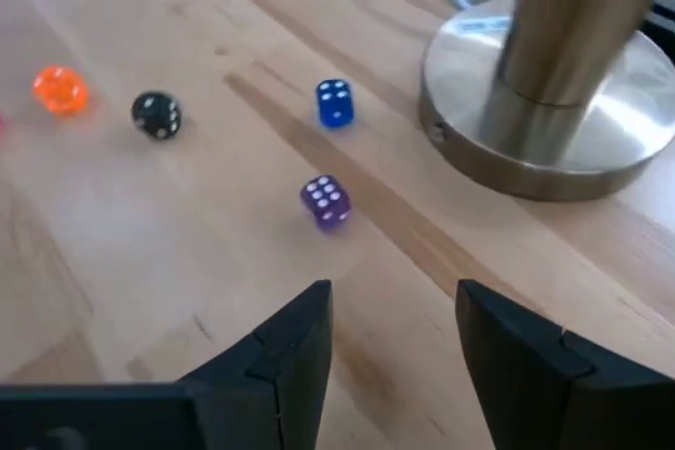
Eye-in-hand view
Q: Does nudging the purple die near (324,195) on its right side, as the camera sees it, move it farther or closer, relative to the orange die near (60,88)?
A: Closer
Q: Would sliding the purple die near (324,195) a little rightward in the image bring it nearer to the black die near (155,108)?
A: No
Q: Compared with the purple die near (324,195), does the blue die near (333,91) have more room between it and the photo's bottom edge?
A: Yes
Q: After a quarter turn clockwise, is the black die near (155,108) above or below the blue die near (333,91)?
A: Above
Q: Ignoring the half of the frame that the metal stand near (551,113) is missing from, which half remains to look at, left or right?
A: Right
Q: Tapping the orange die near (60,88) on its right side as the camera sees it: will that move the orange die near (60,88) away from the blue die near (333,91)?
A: Yes
